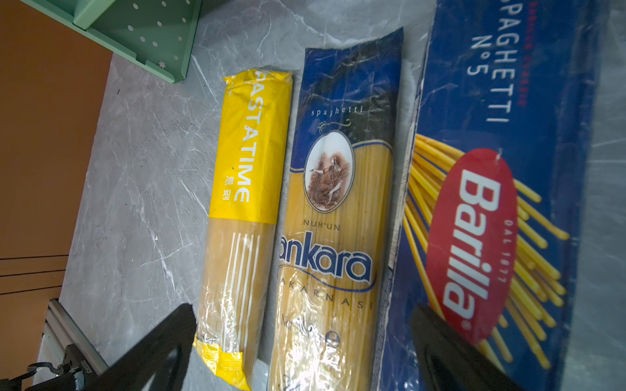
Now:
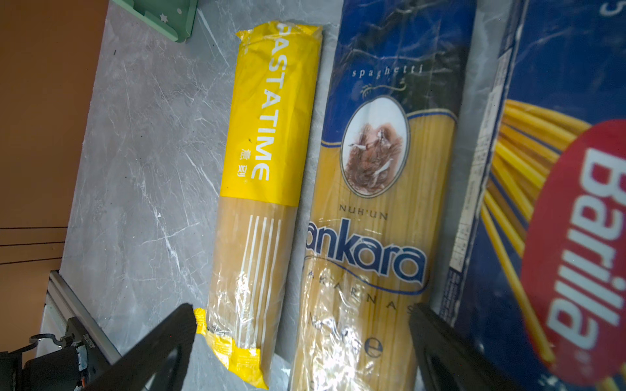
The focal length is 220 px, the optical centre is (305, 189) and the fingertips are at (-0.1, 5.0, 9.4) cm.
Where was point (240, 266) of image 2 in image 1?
[224, 278]
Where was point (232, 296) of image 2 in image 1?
[218, 305]
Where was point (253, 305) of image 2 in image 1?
[236, 312]
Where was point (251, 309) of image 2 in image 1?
[234, 316]
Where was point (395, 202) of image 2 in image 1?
[346, 215]
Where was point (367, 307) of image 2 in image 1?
[327, 305]
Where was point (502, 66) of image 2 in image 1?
[415, 108]
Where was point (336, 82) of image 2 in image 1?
[300, 120]
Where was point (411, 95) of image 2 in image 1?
[355, 130]
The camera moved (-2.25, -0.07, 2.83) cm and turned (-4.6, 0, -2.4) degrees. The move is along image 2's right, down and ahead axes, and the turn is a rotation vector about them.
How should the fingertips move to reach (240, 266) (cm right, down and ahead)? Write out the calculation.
Same point in image 1: (224, 278)
Lens distortion: small
With the camera's turn undone = (224, 278) rotated by (4.6, 0, 2.4) degrees = (223, 255)
Disparity in x = 223 − 240 = -17 px
Pixels from centre = 223 − 305 = -82 px
Depth = (focal length × move right − pixels from centre × move ahead) / disparity = (220 × (-2.25) − (-82) × 2.83) / (-17) = (-495 − (-232.06)) / (-17) = -262.94 / (-17) = 15.5 cm
Right of the camera ≈ -4.6 cm
Down from the camera ≈ 5.1 cm
From the fingertips = (right, down, depth) − fingertips = (-4.6, 5.1, 15.5) − (-0.1, 5.0, 9.4) = (-4.5, 0.1, 6.1) cm
Between the fingers? no
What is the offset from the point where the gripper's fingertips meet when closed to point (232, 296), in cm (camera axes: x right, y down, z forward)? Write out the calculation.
Same point in image 1: (218, 305)
Lens distortion: small
With the camera's turn undone = (218, 305) rotated by (4.6, 0, 2.4) degrees = (217, 280)
Disparity in y = 280 − 296 = -16 px
Pixels from centre = 280 − 189 = 91 px
Depth = (focal length × move down − pixels from centre × move ahead) / disparity = (220 × (-0.07) − 91 × 2.83) / (-16) = (-15.4 − 257.53) / (-16) = -272.93 / (-16) = 17.1 cm
Right of the camera ≈ -5.7 cm
Down from the camera ≈ 7.8 cm
From the fingertips = (right, down, depth) − fingertips = (-5.7, 7.8, 17.1) − (-0.1, 5.0, 9.4) = (-5.6, 2.8, 7.7) cm
Between the fingers? no
